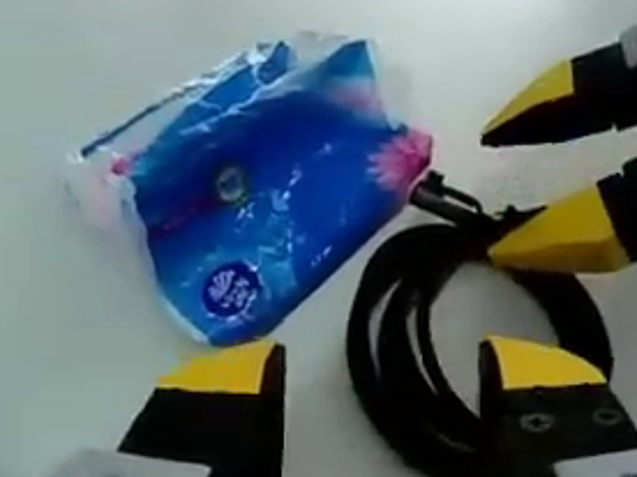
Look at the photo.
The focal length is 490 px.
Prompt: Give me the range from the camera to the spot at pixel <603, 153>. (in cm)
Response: 25.0

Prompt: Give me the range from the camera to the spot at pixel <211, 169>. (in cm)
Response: 17.3

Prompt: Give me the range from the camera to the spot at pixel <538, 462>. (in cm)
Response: 6.8

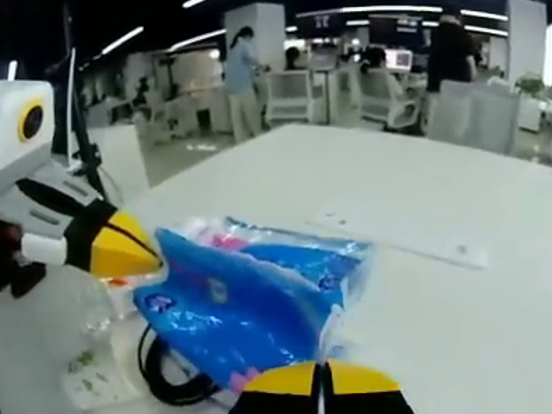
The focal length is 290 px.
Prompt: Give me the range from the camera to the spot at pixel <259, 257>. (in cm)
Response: 17.9

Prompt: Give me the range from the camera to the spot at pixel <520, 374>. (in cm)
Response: 18.4

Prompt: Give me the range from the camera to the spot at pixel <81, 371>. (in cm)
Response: 20.6

